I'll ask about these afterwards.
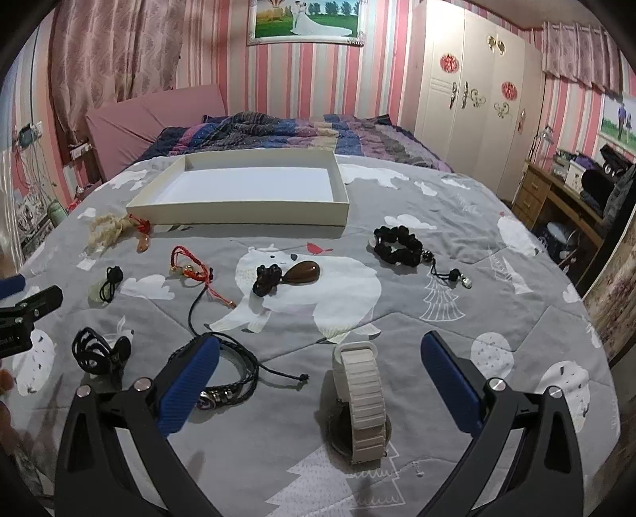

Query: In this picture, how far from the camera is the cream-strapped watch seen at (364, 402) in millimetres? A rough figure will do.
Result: approximately 122 mm
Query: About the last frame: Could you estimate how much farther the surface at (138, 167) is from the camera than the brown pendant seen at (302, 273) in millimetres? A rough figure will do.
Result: approximately 273 mm
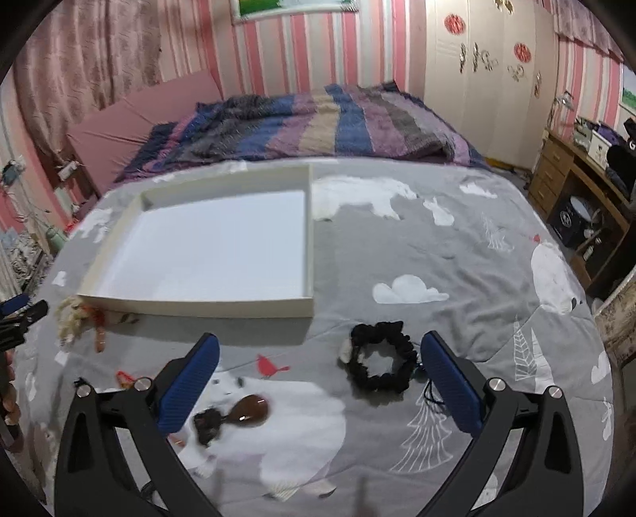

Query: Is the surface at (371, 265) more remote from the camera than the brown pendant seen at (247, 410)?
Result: yes
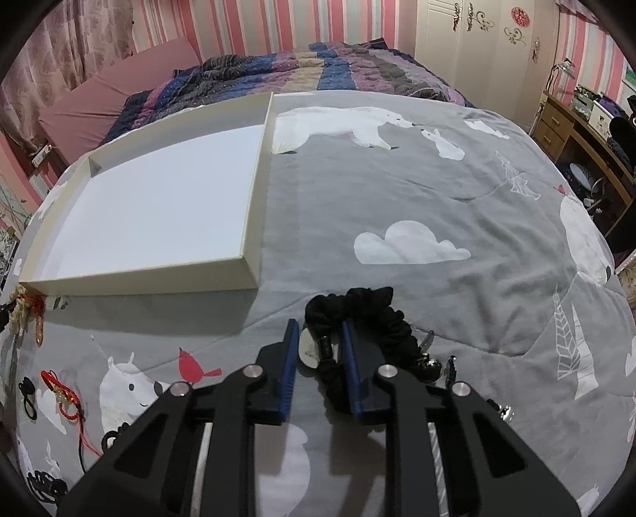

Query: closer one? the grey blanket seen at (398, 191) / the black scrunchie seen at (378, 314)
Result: the black scrunchie
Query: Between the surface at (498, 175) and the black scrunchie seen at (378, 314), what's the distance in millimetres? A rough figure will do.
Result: approximately 210 mm
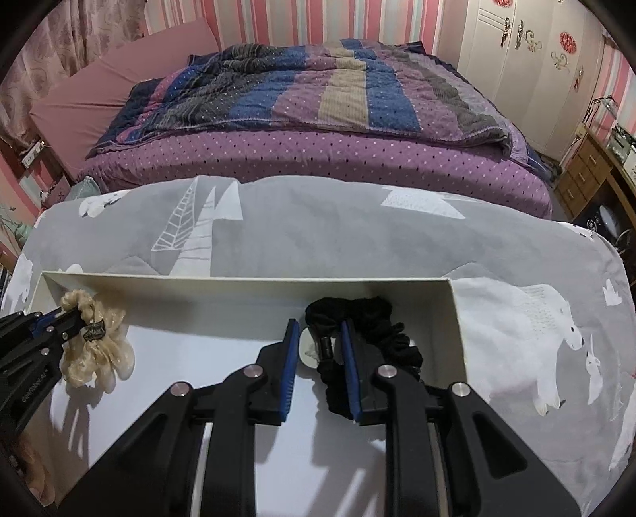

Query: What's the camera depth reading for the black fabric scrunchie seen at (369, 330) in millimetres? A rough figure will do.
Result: approximately 112 mm
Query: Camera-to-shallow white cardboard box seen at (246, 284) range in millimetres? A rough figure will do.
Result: approximately 115 mm
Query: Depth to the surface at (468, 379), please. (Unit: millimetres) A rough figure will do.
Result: approximately 84 mm
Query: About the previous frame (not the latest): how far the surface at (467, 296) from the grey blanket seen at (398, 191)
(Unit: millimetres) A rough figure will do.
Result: approximately 97 mm
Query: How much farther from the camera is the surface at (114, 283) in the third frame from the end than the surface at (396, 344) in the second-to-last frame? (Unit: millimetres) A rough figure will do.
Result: 157 mm
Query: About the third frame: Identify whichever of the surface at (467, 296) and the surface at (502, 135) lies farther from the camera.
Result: the surface at (502, 135)
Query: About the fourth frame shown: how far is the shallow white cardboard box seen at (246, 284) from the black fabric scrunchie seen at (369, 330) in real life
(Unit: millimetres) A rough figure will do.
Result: approximately 63 mm
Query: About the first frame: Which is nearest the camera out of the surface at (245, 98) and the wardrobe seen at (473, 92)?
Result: the wardrobe seen at (473, 92)
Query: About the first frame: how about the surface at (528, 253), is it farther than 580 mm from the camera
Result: no
